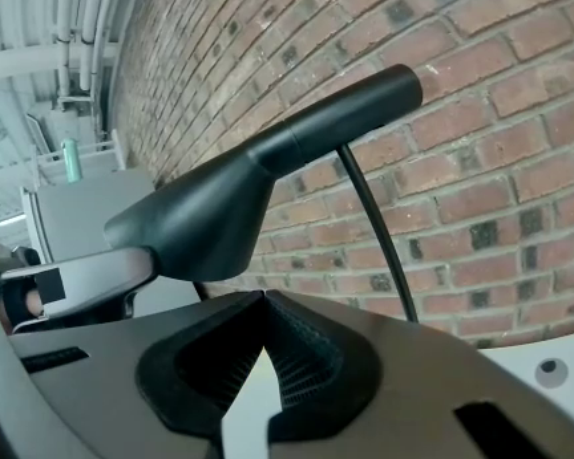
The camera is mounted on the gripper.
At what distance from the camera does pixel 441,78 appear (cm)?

18.7cm

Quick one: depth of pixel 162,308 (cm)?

71.7cm

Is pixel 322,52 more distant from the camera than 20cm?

Yes

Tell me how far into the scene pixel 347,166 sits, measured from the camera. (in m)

0.160m

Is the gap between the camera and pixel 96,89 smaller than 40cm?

No

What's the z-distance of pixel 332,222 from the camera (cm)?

38.7cm

